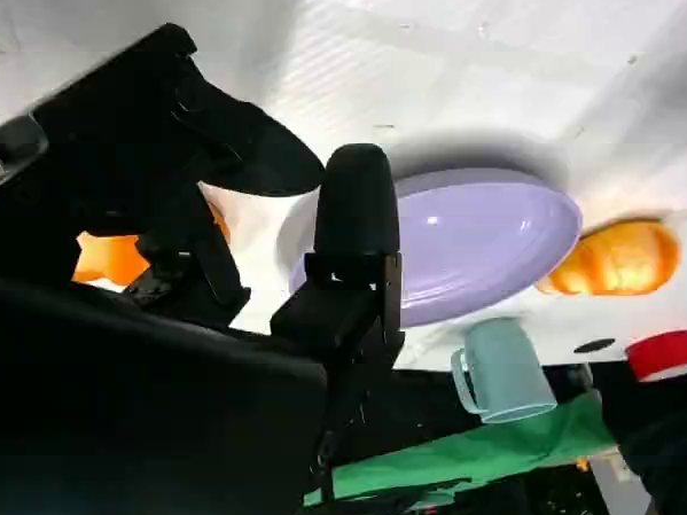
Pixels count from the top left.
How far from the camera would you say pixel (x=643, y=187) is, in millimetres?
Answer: 308 millimetres or so.
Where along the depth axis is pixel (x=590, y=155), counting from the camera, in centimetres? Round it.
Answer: Approximately 27 centimetres.
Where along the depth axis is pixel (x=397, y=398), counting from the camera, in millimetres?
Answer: The camera is 971 millimetres from pixel (x=397, y=398).
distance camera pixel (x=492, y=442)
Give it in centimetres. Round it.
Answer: 101 centimetres.
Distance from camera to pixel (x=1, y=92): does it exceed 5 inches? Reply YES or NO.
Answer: YES.
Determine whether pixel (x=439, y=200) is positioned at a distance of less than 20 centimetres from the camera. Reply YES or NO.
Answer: NO.
